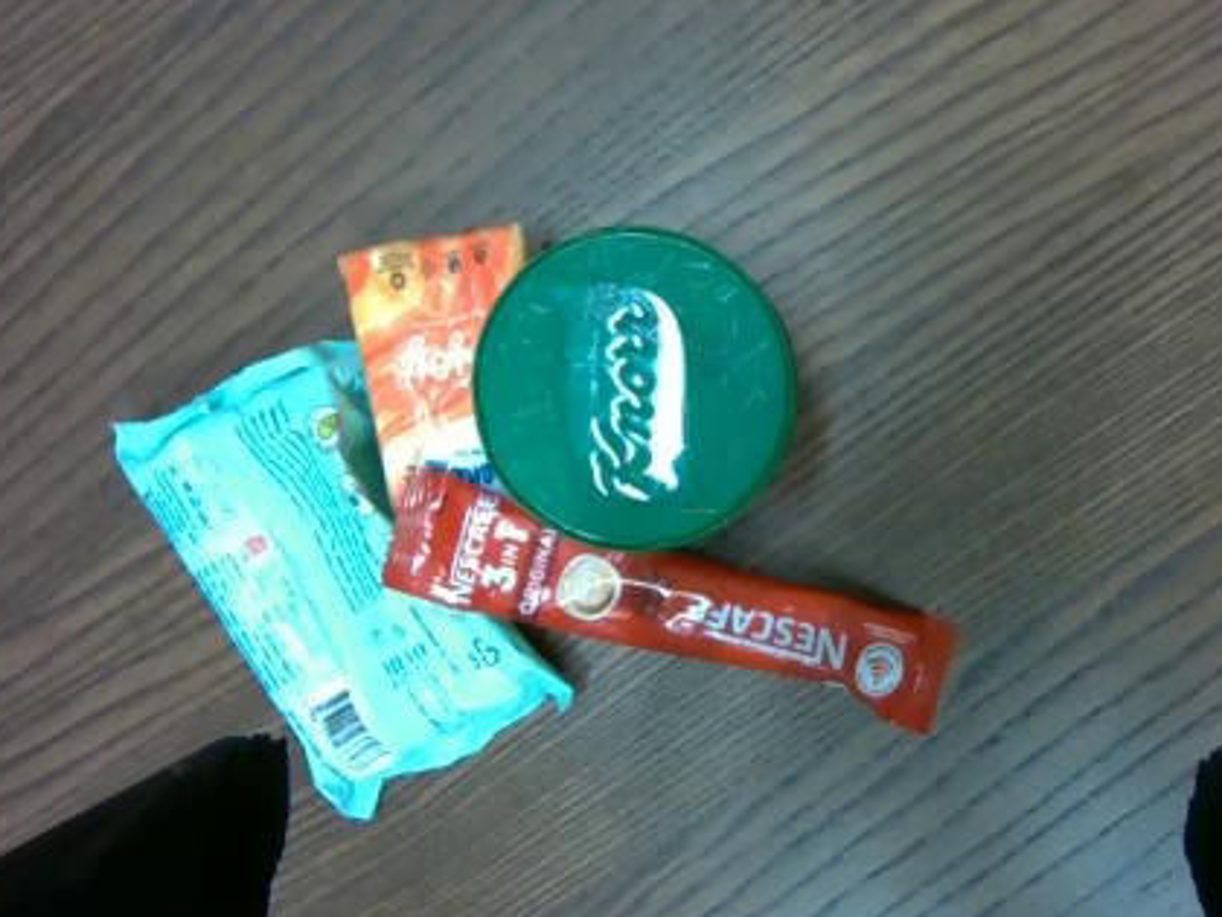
If you reflected this image in a mirror held along its side edge, would the reflection show the barcode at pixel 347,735 to the left or right of the green lid?
=> right
If this photo were flipped upside down, would the teal packet at pixel 397,679 appear below the green lid?
=> no
Supposing the image were spun a quarter turn four times, would the green lid lie to the right or left of the teal packet at pixel 397,679?
=> right
With image rows numbered from the top starting at zero, is the row number of the barcode smaller than that of the green lid?
=> no
In a left-to-right scan of the image, is the barcode met after or before the midpoint?
=> before
